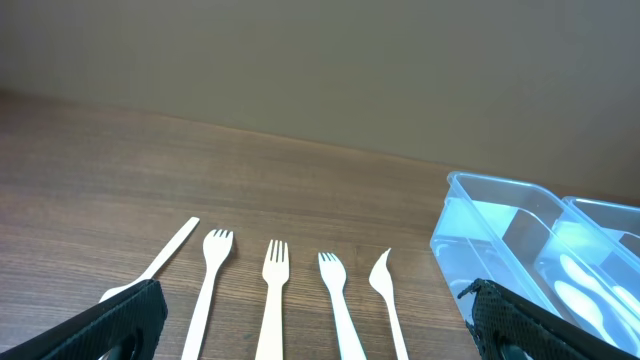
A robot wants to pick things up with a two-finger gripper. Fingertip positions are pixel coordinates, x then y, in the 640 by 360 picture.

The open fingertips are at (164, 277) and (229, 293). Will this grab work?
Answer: No

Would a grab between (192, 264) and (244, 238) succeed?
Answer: Yes

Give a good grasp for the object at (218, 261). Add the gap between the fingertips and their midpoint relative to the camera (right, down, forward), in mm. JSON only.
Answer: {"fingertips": [[191, 252], [240, 257]], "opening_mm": 48, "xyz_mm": [-105, 74, 325]}

